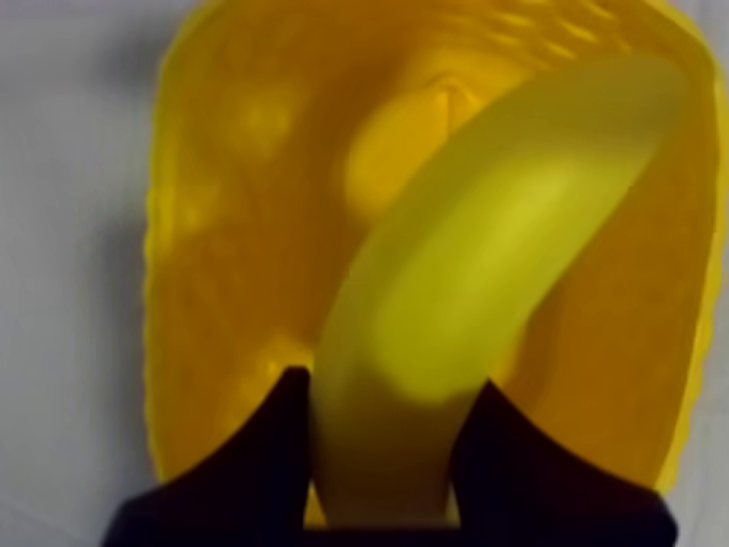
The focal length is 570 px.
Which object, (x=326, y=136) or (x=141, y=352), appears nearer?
(x=326, y=136)

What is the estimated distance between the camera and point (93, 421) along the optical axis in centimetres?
32.1

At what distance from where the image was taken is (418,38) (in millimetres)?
235

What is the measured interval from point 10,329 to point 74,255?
8.1 cm

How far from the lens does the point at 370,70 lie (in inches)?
9.49

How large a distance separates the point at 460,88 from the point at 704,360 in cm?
19.6

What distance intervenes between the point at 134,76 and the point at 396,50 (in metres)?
0.151

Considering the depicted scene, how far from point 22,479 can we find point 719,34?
0.533m

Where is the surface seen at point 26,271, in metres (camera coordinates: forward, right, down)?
(0.312, -0.215, -0.002)

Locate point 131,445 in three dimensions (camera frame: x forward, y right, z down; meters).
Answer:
(0.319, -0.146, 0.107)

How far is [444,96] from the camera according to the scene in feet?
0.820

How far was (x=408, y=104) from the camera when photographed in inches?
9.93

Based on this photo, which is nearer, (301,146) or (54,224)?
(301,146)

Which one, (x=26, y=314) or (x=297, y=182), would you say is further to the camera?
(x=26, y=314)

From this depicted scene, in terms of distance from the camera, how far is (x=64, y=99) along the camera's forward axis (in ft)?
0.957

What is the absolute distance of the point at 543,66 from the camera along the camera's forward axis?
233 millimetres

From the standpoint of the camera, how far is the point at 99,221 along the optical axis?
29.9 cm

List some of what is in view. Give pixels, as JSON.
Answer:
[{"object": "banana", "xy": [496, 248]}, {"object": "yellow basket", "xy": [217, 220]}]
